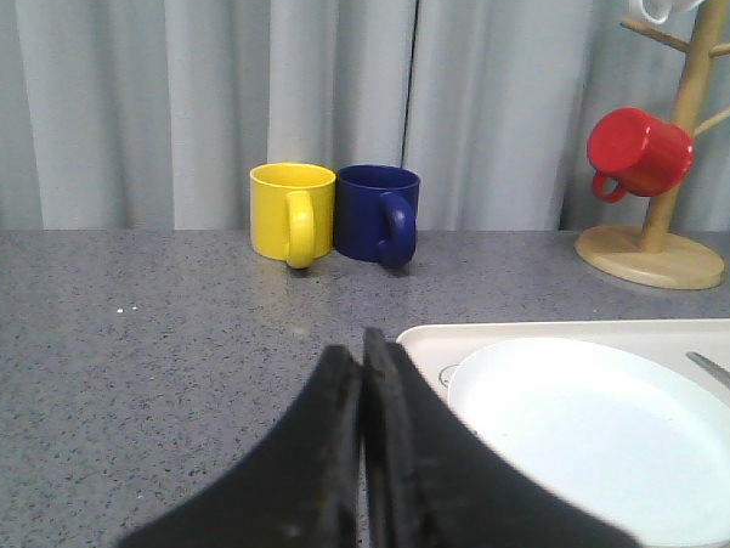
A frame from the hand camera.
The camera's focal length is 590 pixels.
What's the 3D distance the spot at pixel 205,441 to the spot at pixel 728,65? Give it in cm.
69.1 centimetres
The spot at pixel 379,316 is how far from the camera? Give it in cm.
51.8 centimetres
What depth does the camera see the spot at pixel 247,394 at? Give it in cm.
41.2 centimetres
